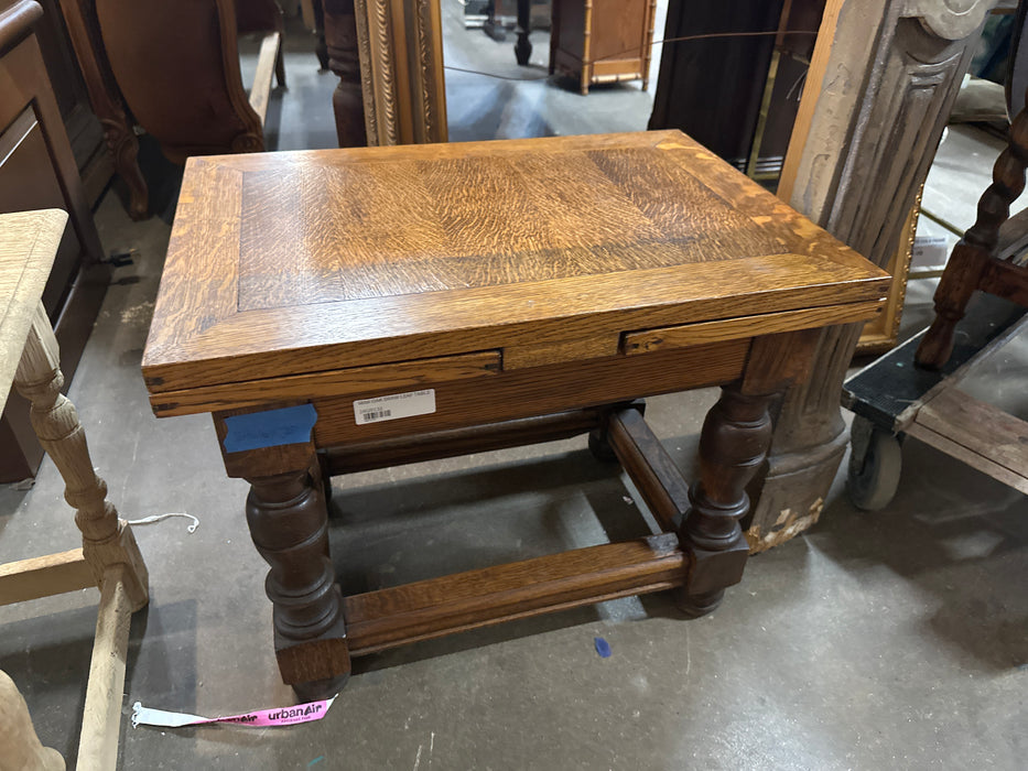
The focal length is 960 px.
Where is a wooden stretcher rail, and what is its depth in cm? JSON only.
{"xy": [512, 593], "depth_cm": 129.6}
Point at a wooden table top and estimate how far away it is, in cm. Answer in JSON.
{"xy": [468, 252], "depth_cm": 108.0}
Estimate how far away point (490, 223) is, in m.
1.145
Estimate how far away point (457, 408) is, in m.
1.069
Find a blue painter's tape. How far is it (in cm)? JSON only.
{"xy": [270, 427], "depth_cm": 100.2}
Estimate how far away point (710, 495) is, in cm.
133.1
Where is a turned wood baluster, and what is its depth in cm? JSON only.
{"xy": [76, 460], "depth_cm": 125.8}
